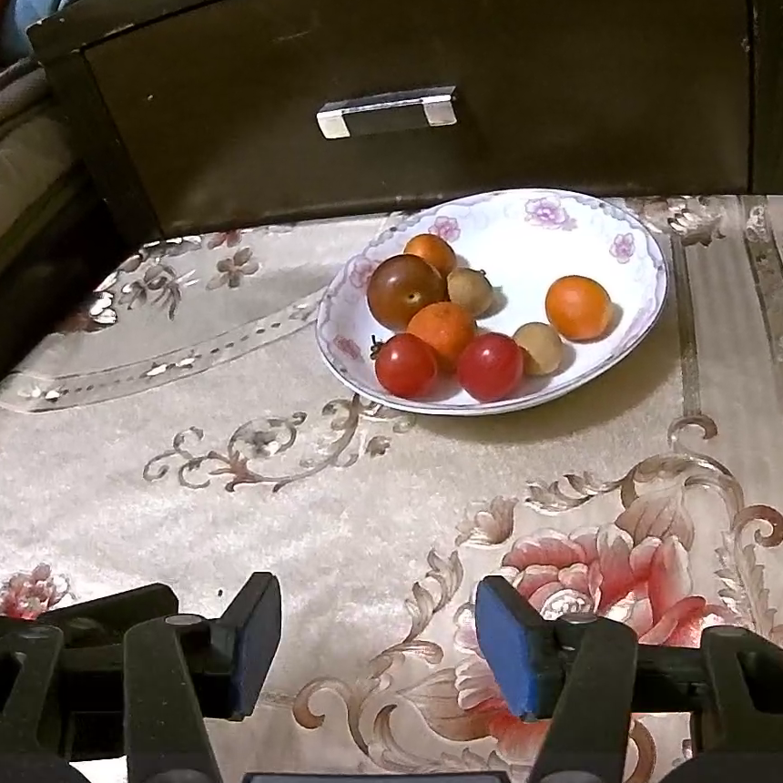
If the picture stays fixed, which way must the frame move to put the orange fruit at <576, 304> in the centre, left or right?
Right
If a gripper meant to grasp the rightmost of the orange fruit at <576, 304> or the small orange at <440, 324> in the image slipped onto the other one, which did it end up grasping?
The small orange
